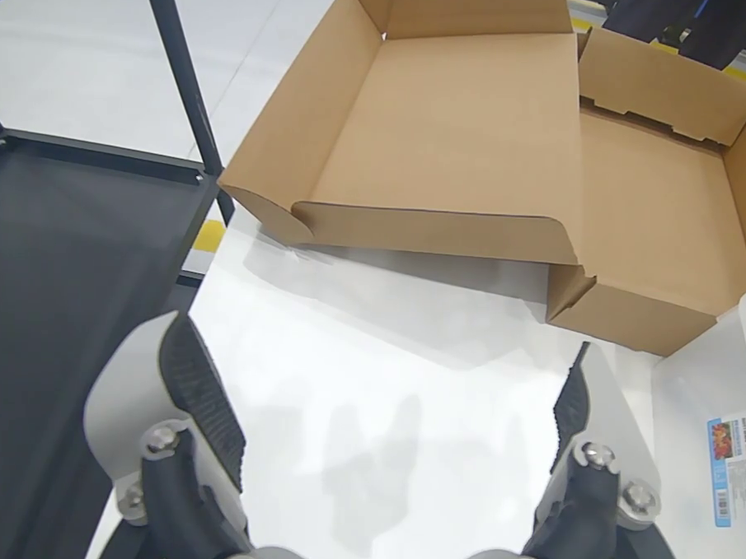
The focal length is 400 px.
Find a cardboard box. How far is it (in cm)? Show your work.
Location: (424, 121)
Edge pixels: (270, 98), (579, 120)
Size in the image = sqrt((579 - 270)^2 + (120 - 98)^2) = 310 px
Real size: about 24.6 cm
Depth = focal length * real size / size in the image = 400 * 24.6 / 310 = 31.7 cm
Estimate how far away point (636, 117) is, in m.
0.428
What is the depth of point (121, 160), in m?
0.525
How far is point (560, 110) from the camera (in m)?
0.317
